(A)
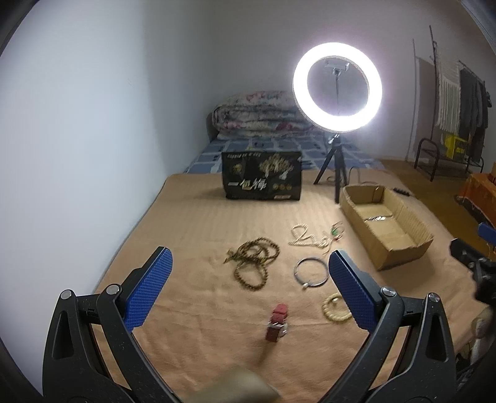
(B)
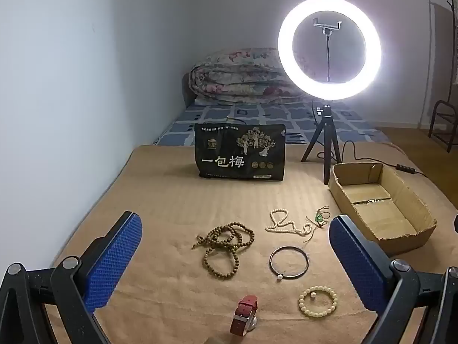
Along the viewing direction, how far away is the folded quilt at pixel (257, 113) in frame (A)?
roughly 1.186m
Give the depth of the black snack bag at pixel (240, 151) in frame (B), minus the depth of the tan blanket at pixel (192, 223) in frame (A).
0.097m
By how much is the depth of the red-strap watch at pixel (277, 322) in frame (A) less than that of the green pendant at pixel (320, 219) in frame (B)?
0.229m
